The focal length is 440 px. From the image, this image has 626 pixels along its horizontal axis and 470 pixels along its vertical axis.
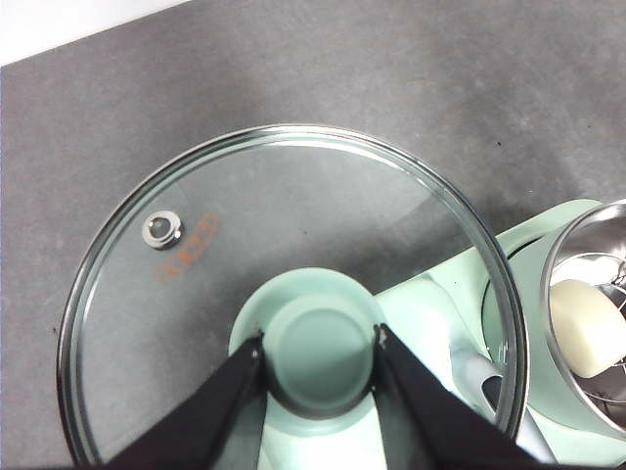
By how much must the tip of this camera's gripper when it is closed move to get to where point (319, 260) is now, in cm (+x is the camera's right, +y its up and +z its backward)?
(-0.2, 0.6, -28.9)

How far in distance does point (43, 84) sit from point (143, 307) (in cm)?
25.7

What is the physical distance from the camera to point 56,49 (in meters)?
0.46

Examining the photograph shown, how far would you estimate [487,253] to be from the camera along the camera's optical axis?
16.5cm

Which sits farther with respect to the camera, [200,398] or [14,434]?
[14,434]

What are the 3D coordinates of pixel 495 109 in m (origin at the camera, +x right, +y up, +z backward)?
(0.185, 0.134, -0.472)

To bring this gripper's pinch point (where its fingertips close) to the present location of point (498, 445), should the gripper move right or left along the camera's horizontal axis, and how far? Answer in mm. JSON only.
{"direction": "right", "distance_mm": 27}

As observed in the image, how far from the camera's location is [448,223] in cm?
42.8

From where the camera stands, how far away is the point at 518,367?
0.503ft

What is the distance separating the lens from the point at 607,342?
0.936ft

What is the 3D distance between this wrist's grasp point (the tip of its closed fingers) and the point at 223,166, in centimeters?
8.1

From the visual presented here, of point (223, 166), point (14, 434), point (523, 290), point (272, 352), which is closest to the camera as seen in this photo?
point (272, 352)

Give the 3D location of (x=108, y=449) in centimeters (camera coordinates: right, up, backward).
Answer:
(-17.3, -17.5, -36.5)

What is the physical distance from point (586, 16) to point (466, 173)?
25.6cm

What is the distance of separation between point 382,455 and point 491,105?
40.6cm

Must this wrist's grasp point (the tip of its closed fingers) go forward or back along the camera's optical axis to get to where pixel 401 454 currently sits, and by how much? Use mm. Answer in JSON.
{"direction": "back", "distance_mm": 29}

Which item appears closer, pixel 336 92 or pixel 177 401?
pixel 177 401

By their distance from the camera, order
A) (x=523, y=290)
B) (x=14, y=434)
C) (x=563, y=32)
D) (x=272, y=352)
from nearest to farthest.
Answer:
(x=272, y=352) → (x=523, y=290) → (x=14, y=434) → (x=563, y=32)

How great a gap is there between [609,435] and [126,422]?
1.162ft

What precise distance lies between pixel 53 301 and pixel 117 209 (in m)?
0.30

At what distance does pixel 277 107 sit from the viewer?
461mm

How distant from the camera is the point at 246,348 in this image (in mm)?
107

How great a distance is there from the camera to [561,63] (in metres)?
0.49

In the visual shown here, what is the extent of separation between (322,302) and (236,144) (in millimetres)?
83

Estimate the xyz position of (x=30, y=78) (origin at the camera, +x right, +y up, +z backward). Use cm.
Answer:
(-29.4, 15.9, -45.2)

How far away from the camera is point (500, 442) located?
7.0 cm
